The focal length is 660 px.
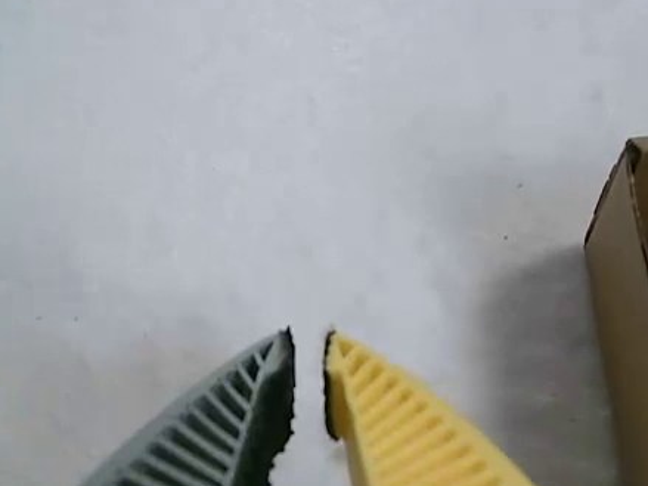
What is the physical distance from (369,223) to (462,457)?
132 mm

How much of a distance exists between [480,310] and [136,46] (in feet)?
0.573

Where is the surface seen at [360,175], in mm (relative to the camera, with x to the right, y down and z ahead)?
(13, -24, 232)

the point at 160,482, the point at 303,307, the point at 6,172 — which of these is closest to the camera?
the point at 160,482

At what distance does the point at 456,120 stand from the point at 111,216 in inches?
4.98

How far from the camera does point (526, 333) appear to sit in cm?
19.7

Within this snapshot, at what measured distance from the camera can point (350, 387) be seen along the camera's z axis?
0.370 ft

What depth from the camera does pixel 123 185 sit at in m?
0.239

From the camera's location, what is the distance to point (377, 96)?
9.79 inches

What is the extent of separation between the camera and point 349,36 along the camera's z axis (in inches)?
10.47

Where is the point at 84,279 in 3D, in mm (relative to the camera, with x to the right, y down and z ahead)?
(-78, 12, 221)

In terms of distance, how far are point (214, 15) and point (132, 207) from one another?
3.79 inches

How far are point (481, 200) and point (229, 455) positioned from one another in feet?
0.485

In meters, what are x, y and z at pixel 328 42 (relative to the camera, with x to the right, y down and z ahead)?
(0.002, -0.080, 0.265)

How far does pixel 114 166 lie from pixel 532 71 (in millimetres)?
158

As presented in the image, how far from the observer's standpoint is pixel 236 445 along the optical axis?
9.8cm

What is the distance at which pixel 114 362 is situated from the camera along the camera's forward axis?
205mm

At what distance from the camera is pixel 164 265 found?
8.69 inches

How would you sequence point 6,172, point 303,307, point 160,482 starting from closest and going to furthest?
point 160,482
point 303,307
point 6,172

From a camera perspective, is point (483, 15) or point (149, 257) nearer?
point (149, 257)

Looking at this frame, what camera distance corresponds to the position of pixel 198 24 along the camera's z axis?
0.910 ft

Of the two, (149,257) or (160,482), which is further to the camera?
(149,257)

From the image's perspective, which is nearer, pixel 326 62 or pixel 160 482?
pixel 160 482
